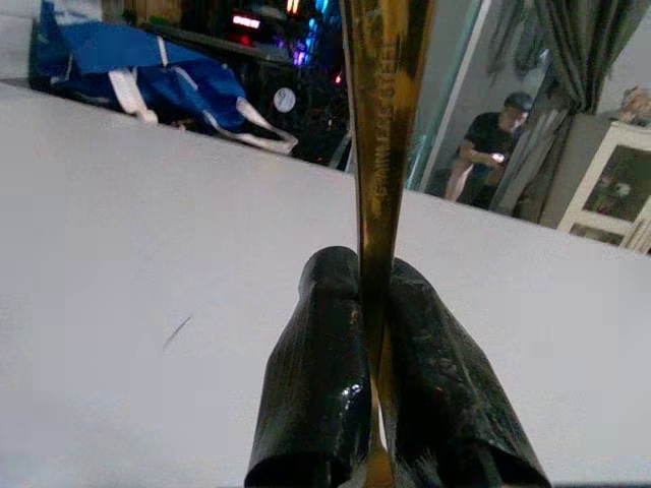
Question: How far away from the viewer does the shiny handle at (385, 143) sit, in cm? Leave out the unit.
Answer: 6.5

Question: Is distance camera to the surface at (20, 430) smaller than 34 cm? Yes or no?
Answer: Yes

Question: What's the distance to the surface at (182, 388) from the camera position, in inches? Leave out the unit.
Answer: 8.5

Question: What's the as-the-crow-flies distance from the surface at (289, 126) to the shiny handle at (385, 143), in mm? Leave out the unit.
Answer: 925

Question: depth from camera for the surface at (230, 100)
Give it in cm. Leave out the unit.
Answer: 82.8

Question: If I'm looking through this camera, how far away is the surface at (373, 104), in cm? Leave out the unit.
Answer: 6.2

